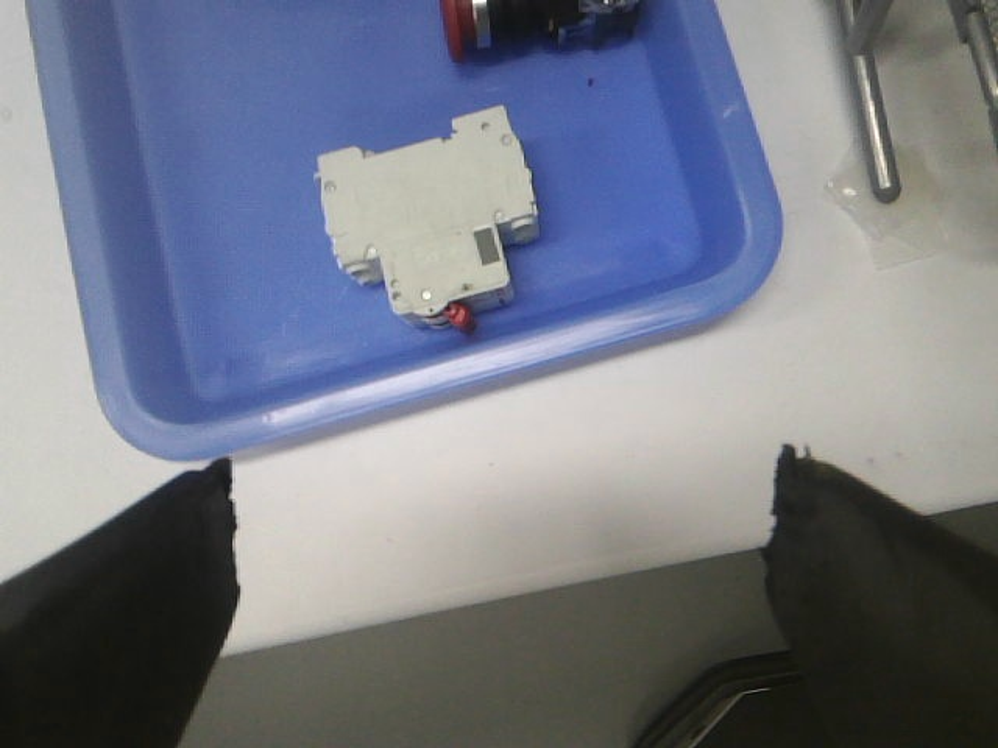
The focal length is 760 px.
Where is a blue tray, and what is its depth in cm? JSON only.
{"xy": [192, 109], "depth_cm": 33.1}
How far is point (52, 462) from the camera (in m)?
0.318
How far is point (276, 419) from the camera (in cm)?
28.4
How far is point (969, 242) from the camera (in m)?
0.304
